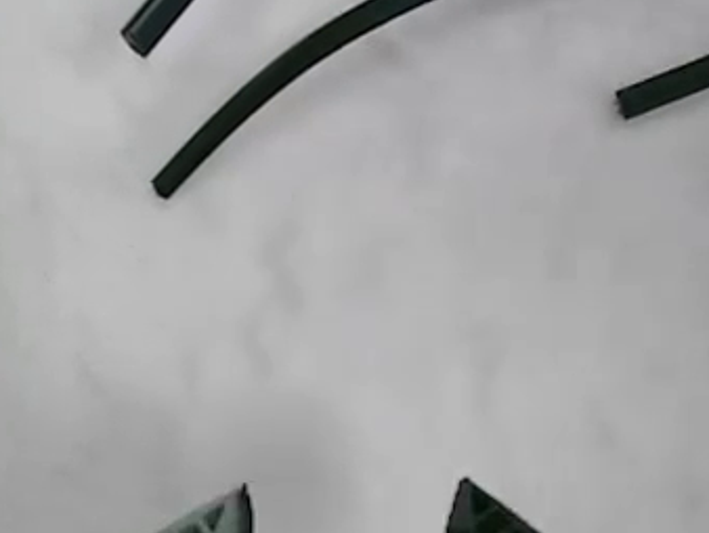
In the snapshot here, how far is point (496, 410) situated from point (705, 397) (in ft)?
0.10

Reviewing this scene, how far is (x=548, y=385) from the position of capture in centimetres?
14.3

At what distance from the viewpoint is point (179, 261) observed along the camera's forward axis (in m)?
0.15

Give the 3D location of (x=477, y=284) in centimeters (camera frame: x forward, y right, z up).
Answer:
(14.5, 1.8, -0.3)

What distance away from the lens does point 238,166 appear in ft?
0.49

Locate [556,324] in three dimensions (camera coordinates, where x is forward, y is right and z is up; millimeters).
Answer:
(144, 30, -9)

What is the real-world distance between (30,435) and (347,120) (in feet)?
0.23

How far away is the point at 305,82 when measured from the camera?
14.9 cm

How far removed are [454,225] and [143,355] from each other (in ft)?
0.17

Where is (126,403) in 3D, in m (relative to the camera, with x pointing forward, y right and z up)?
(0.148, -0.036, -0.022)

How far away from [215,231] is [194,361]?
2.1 centimetres

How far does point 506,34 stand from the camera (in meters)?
0.15

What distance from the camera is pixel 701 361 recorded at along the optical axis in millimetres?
142

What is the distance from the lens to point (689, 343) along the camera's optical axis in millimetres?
142

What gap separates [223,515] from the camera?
12.2 cm

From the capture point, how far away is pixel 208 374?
5.78 inches

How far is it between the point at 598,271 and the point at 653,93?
0.03m
